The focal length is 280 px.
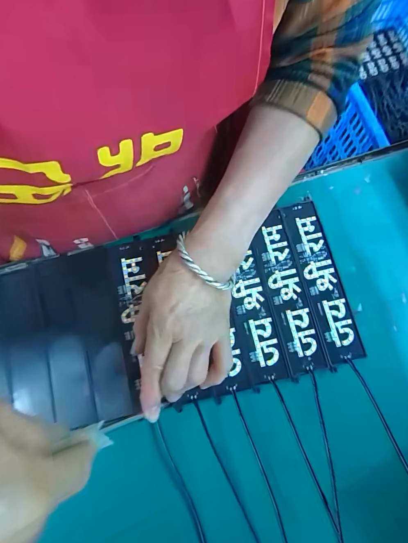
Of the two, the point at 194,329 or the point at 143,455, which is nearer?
the point at 194,329

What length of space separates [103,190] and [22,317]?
162mm

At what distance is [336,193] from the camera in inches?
12.64

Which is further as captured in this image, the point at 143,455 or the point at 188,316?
the point at 143,455

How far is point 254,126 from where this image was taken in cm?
26.4

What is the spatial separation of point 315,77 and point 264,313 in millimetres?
218

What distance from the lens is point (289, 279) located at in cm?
29.7

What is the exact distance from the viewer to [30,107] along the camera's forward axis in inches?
5.45

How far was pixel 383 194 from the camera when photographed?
0.324 meters

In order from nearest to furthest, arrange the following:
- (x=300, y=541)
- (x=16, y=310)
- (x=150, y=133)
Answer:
1. (x=150, y=133)
2. (x=300, y=541)
3. (x=16, y=310)

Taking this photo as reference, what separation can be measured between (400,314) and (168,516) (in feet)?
0.982

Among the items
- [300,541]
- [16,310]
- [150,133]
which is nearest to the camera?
[150,133]

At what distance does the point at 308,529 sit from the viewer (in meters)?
0.237

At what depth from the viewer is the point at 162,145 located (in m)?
0.210

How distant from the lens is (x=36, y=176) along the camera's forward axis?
6.90 inches

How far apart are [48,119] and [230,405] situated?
26.5 cm

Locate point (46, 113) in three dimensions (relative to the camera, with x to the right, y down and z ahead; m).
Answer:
(-0.081, -0.081, 0.145)

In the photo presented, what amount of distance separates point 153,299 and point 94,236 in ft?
0.304

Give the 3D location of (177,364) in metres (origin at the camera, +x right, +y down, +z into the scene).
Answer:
(-0.022, 0.078, 0.236)

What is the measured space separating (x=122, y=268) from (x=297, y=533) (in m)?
0.285

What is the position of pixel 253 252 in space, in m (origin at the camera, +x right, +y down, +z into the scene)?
(0.053, -0.020, 0.304)

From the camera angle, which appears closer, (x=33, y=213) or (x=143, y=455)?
(x=33, y=213)

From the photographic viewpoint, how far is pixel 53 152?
0.165m
